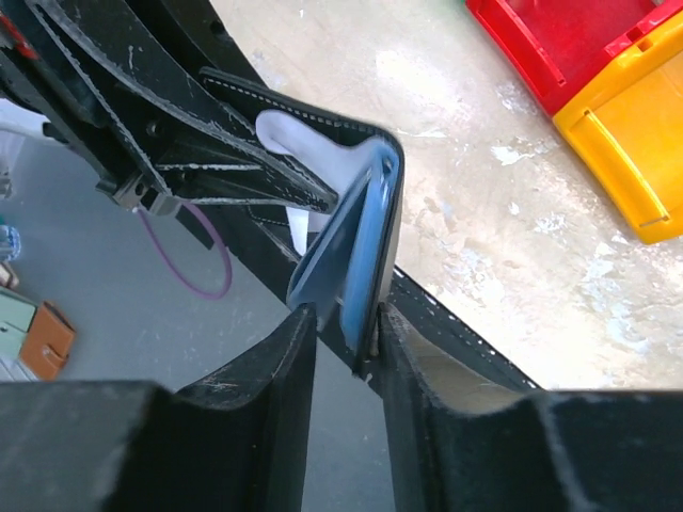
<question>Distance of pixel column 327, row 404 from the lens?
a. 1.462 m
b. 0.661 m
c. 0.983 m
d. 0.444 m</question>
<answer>d</answer>
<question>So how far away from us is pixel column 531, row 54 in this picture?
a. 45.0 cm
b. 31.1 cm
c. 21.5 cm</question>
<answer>b</answer>
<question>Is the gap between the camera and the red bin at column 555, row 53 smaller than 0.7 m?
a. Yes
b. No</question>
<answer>a</answer>
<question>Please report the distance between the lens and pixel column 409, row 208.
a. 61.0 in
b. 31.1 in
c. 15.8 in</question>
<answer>c</answer>
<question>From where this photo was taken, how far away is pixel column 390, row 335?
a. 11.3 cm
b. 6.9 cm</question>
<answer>a</answer>
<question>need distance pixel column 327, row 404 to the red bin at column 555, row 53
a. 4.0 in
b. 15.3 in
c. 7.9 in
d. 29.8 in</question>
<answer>b</answer>
